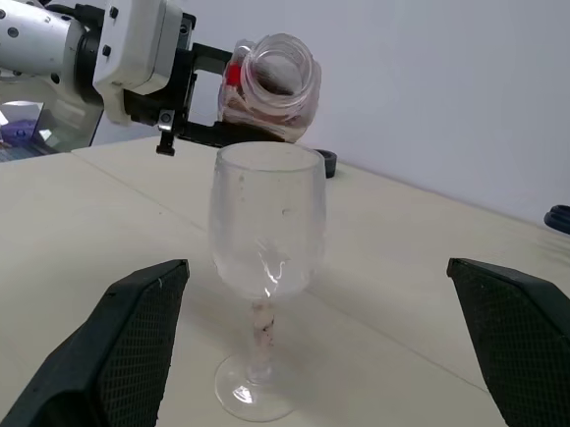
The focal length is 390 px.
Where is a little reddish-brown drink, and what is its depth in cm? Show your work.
Location: (262, 112)
Edge pixels: (226, 68), (319, 98)
Size in pixels = sqrt((319 - 226)**2 + (98 - 68)**2) = 98 px
Physical size ~ 5.4 cm
Distance from the camera = focal length * physical size / size in pixels = 390 * 5.4 / 98 = 21.5 cm
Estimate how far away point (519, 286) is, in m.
0.08
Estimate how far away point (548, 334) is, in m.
0.07
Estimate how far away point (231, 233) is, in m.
0.19
